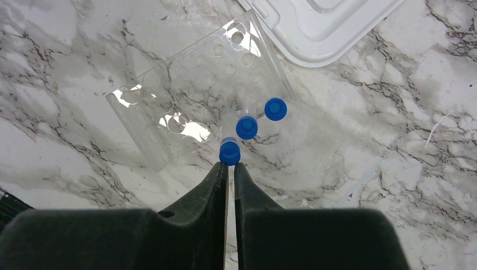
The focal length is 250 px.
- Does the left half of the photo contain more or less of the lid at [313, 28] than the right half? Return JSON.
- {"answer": "less"}
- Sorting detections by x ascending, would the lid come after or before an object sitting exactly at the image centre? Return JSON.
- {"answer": "after"}
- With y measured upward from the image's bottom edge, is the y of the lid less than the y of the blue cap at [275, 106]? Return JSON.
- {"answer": "no"}
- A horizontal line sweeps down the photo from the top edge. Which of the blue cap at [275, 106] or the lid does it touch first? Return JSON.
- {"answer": "the lid"}
